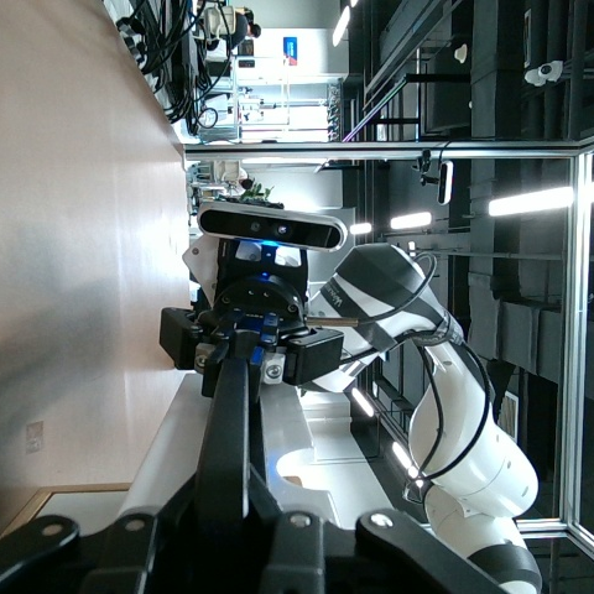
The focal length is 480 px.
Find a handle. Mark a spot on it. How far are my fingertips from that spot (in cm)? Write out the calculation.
Where the fingertips would meet: at (227, 483), depth: about 16.4 cm
Handle: at (229, 421), depth: about 15.5 cm
Ahead = object depth - fingertip depth = 15.5 - 16.4 = -0.9 cm
Right of the fingertips: about 0.1 cm
Down from the fingertips: about -2.4 cm
Distance = sqrt(ahead^2 + right^2 + down^2) = sqrt((-0.9)^2 + 0.1^2 + (-2.4)^2) = 2.6 cm
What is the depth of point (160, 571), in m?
0.092
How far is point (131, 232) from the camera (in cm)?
73.0
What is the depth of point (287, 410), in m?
0.245
